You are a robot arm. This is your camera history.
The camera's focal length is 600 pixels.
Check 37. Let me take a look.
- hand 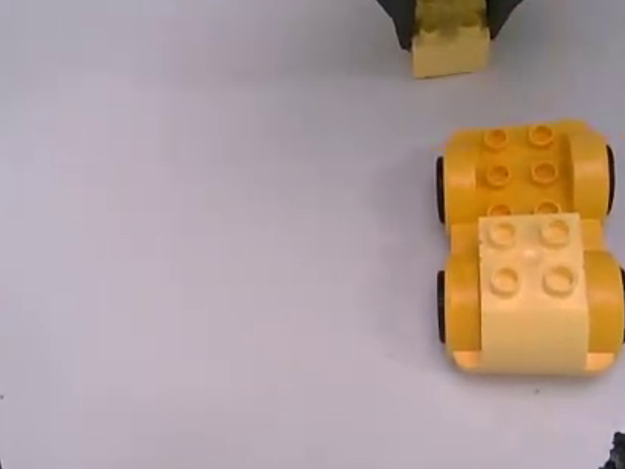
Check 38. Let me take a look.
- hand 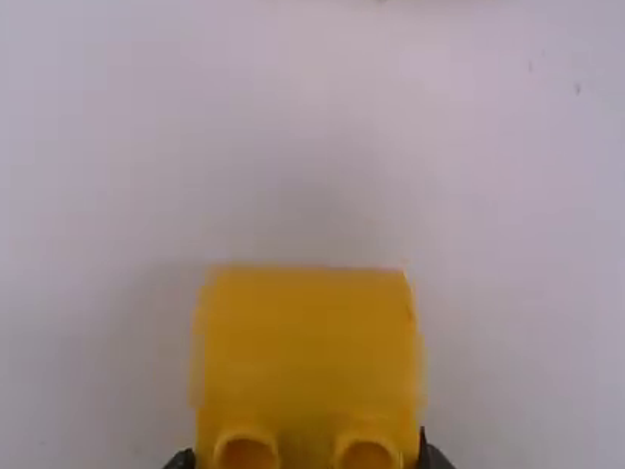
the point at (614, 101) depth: 10 centimetres
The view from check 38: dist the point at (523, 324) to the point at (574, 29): 5 centimetres
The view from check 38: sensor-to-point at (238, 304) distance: 9 centimetres
